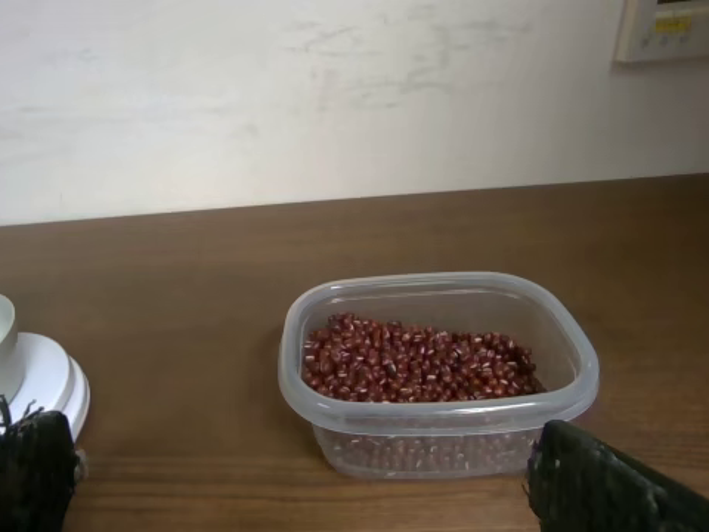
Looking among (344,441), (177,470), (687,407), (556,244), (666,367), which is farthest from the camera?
(556,244)

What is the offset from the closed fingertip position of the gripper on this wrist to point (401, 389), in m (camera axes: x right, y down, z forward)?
(0.033, 0.030, 0.162)

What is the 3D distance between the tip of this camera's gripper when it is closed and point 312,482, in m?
0.20

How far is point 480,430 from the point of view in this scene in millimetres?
225

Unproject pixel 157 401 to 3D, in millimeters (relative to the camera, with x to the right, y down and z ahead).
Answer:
(-140, 96, 327)

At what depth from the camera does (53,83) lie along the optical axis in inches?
20.68

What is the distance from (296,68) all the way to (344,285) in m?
0.33

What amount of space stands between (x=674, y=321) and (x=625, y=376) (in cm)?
8.4

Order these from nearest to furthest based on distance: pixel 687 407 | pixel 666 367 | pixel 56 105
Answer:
pixel 687 407 → pixel 666 367 → pixel 56 105

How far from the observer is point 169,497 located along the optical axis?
264 millimetres

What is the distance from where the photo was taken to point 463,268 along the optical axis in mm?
467

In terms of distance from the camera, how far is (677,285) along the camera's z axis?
426mm

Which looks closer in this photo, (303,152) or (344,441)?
(344,441)

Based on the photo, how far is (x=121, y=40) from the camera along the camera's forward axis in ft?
1.67

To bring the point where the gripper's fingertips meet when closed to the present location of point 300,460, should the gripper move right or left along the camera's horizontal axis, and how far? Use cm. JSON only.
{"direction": "left", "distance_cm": 2.3}

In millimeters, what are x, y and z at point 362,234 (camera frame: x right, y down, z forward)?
(8, -35, 535)

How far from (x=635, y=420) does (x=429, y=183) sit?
14.89 inches

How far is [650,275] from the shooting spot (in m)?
0.44

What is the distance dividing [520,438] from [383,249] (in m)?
0.29

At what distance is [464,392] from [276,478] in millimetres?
118

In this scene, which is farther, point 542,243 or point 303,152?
point 303,152

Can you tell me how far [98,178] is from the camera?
0.59 metres

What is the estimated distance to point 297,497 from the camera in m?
0.27

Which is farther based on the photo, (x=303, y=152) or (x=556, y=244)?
(x=303, y=152)

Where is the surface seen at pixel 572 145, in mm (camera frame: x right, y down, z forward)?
(261, -146, 604)

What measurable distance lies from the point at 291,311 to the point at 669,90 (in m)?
0.54

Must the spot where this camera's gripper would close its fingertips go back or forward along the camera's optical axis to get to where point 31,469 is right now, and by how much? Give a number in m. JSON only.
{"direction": "back", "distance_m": 0.019}
